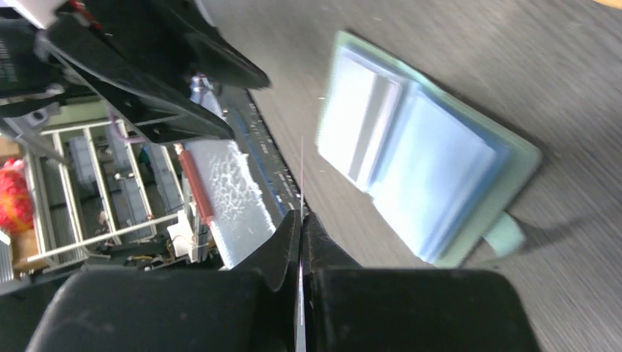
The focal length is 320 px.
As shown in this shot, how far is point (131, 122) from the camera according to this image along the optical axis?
232 mm

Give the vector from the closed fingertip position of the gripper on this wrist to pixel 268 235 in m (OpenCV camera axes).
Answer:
(-0.058, 0.068, 0.342)

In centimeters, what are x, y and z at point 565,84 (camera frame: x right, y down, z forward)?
(10.8, -4.0, 13.1)

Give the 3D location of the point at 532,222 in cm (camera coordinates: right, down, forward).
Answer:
(11.3, 2.1, 15.7)

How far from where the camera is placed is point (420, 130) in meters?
0.186

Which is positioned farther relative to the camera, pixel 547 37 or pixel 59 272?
pixel 59 272

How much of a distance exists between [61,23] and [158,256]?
3.387ft

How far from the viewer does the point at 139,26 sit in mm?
227

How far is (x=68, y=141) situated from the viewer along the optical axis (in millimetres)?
3911

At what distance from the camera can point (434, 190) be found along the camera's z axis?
0.609 ft

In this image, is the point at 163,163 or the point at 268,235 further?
the point at 163,163

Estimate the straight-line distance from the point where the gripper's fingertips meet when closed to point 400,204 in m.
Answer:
0.094

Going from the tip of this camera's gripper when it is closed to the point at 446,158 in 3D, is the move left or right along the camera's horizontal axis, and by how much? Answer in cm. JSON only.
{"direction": "right", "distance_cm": 7.9}

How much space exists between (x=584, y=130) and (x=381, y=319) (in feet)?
0.493

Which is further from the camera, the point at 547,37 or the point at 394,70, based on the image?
the point at 394,70

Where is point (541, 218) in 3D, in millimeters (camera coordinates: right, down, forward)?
(114, 19, 153)

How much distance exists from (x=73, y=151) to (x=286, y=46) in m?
4.589

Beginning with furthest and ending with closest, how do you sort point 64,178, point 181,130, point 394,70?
point 64,178, point 181,130, point 394,70

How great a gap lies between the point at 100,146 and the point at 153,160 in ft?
2.212

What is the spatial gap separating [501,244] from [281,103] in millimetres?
254

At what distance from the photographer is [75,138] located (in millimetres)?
3950

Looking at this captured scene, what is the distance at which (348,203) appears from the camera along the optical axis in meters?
0.291

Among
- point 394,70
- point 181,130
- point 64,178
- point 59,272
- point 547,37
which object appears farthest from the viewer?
point 64,178

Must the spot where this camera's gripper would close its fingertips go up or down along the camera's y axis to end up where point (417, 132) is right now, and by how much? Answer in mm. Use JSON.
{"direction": "up", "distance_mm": 46}

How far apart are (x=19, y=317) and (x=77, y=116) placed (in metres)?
2.369

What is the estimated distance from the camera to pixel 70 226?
11.487ft

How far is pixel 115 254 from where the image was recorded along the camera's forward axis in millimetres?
1003
